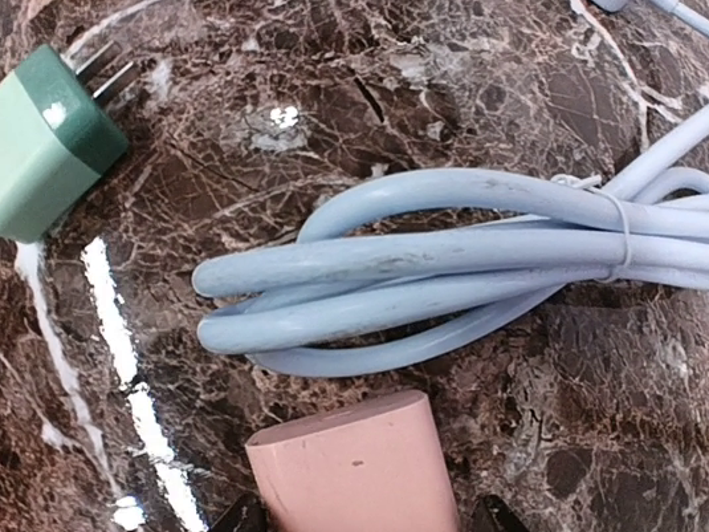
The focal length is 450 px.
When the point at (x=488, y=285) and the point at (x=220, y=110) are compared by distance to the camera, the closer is the point at (x=488, y=285).
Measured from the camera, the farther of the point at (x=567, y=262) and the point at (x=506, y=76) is the point at (x=506, y=76).
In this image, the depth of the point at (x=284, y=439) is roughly 3.5 inches.
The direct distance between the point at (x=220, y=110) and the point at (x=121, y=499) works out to 4.6 inches.
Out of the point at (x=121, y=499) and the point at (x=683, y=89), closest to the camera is the point at (x=121, y=499).
